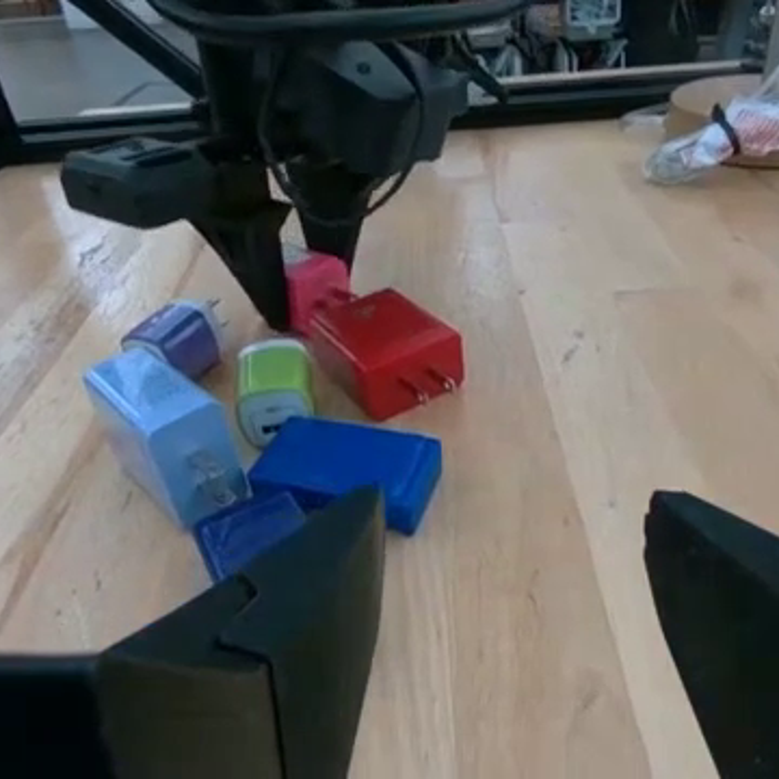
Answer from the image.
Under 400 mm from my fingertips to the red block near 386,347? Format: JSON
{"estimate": true}
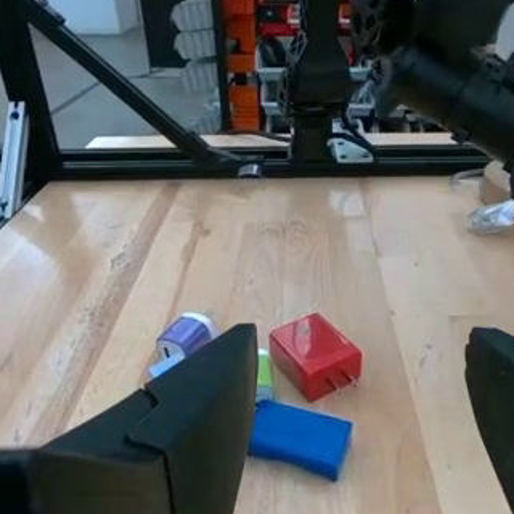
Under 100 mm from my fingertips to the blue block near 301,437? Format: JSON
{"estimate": false}
